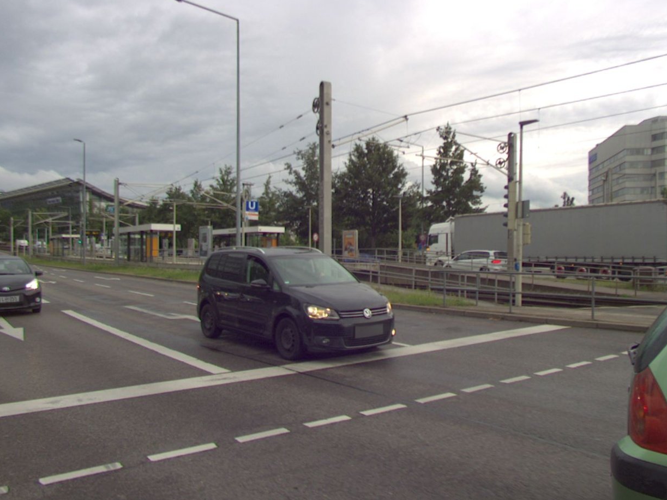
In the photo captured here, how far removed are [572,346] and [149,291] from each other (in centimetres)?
1769

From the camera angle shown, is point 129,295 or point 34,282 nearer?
point 34,282

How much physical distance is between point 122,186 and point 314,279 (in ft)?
129

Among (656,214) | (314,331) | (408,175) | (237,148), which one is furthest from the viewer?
(408,175)

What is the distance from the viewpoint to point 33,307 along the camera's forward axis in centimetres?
1439

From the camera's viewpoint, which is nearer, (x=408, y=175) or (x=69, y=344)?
(x=69, y=344)

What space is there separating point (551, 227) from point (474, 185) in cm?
1456

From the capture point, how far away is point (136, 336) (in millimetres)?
10506

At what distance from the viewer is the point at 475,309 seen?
1372 cm

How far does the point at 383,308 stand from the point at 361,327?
0.57 metres

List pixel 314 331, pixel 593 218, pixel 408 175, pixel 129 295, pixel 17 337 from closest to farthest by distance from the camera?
pixel 314 331
pixel 17 337
pixel 129 295
pixel 593 218
pixel 408 175

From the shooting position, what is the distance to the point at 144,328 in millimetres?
11665

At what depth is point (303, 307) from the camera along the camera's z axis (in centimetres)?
759

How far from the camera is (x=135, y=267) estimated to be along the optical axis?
41.8 meters

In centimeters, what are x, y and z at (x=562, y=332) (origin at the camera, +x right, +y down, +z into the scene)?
(437, 152, 1030)

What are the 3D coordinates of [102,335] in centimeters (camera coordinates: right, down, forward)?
(-451, 162, 1067)

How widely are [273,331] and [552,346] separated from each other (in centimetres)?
451

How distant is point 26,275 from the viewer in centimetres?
1484

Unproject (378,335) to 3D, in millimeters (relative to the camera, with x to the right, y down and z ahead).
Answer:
(657, 1184, 7814)

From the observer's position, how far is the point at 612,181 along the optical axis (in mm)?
44676

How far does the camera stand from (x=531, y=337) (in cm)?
958

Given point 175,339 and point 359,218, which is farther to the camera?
point 359,218

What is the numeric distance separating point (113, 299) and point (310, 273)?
12297 millimetres
